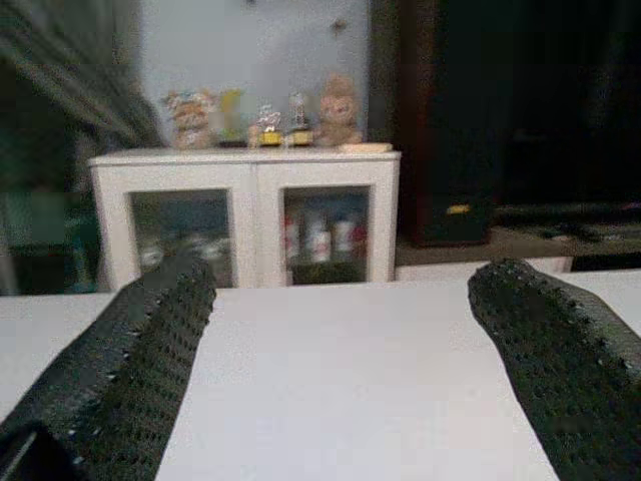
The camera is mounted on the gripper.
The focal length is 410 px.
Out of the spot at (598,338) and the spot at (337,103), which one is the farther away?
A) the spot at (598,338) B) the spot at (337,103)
B) the spot at (337,103)
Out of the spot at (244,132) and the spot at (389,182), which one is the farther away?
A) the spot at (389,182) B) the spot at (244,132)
B) the spot at (244,132)
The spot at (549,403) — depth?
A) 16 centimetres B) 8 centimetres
B) 8 centimetres
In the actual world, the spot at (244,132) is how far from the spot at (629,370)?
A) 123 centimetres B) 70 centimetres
A) 123 centimetres
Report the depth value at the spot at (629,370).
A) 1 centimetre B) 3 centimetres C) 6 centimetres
C) 6 centimetres
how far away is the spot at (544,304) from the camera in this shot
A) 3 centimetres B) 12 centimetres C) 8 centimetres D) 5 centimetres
C) 8 centimetres
